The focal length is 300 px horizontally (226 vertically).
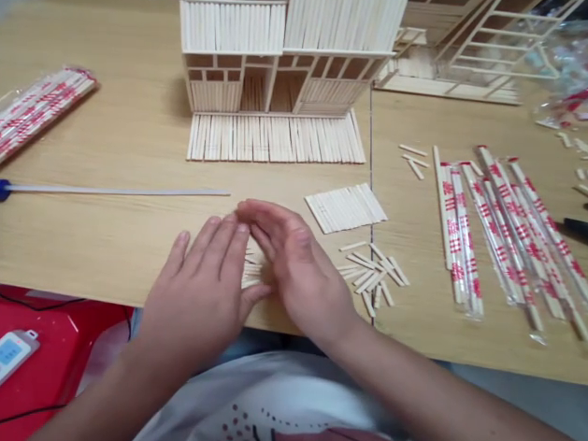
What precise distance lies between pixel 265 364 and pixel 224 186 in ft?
0.88

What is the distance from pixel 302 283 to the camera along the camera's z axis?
0.738 feet

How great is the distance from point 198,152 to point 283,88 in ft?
0.58

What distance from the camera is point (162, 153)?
32.5cm

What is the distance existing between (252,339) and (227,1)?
49.5cm

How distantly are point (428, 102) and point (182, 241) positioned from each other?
40.9 cm

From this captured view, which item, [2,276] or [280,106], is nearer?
[2,276]

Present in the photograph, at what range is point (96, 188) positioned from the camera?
29.3cm

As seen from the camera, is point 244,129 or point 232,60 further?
point 244,129

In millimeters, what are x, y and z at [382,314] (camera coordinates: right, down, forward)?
(76, 112, 329)

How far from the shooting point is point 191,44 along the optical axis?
0.23 m

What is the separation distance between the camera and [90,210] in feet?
0.93

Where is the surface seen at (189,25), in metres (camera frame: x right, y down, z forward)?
(-0.092, -0.239, 0.227)

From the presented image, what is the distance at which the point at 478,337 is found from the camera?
347mm

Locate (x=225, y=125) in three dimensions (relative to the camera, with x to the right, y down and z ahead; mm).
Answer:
(-84, -158, 348)

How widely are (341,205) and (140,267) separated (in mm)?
229

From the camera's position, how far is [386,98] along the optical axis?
42.4 cm

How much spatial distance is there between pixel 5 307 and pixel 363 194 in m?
0.65

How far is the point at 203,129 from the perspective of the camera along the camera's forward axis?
340 mm

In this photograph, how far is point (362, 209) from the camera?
0.35 metres

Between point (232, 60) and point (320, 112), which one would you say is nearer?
point (232, 60)
